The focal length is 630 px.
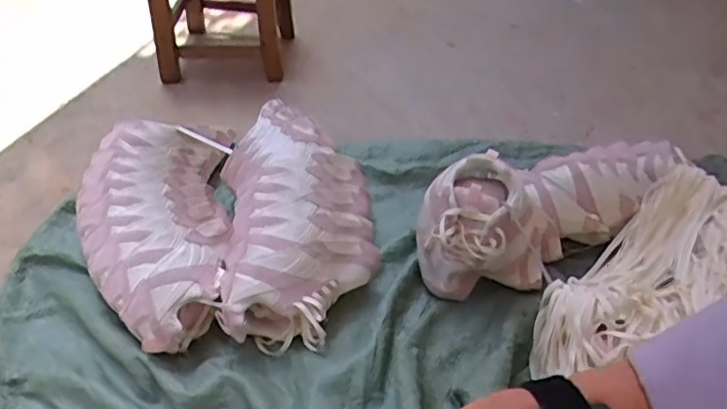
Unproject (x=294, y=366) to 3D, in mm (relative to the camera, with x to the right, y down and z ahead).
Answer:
(-96, 228, 881)

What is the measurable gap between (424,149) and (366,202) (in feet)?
0.715

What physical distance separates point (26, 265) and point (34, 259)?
0.047ft

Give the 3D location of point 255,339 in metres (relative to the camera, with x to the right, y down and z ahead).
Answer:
(-0.160, 0.201, 0.936)

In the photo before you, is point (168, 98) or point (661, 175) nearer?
point (661, 175)

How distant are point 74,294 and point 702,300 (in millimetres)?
900

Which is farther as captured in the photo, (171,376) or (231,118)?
(231,118)

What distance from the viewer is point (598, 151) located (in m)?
1.101

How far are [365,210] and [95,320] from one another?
17.76 inches

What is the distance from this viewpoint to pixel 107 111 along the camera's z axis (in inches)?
56.96

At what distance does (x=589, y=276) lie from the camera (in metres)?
1.008

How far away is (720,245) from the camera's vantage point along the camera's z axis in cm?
88.5

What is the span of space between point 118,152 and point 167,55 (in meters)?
0.512

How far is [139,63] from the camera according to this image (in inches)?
65.46

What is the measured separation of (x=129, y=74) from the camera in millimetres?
1589

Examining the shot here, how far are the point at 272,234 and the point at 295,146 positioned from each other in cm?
20.2

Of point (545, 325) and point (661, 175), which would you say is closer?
point (545, 325)

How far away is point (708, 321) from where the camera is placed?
0.957ft

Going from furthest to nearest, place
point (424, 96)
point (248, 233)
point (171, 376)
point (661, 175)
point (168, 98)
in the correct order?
point (168, 98) → point (424, 96) → point (661, 175) → point (248, 233) → point (171, 376)

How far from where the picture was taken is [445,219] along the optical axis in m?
0.911

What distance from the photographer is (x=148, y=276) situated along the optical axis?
0.867m

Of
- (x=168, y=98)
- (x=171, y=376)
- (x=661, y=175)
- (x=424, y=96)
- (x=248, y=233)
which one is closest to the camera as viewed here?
(x=171, y=376)

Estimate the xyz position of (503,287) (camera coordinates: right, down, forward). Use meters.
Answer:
(0.223, 0.133, 1.003)
